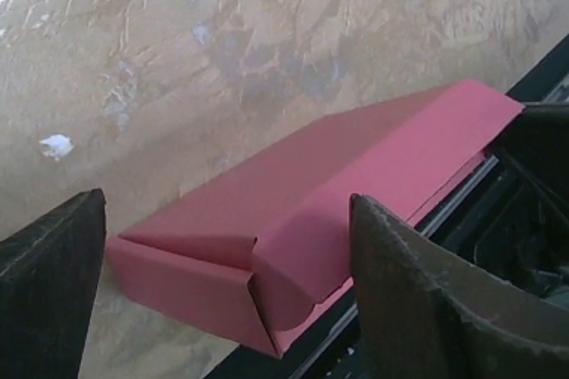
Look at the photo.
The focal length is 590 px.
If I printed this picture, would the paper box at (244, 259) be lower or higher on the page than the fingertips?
In the picture, the paper box at (244, 259) appears lower than the fingertips.
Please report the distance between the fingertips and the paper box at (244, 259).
Close to 2.2 cm.
